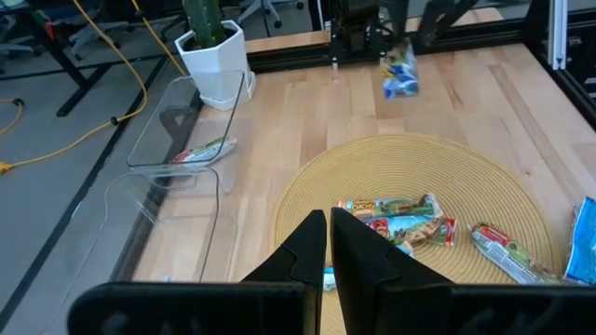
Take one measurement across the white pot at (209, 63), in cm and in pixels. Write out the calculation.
Real size ≈ 12.1 cm
Opposite edges: (193, 77), (245, 53)
Size in the image = √((245 - 193)² + (77 - 53)²) = 57 px
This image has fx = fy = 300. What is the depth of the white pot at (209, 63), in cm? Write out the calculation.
Distance from the camera = focal length · real size / size in the image = 300 · 12.1 / 57 = 63.7 cm
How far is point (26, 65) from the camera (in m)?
3.556
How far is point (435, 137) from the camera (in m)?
0.526
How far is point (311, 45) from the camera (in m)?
0.773
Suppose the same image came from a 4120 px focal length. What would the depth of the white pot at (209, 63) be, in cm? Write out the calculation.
Distance from the camera = focal length · real size / size in the image = 4120 · 12.1 / 57 = 874.6 cm
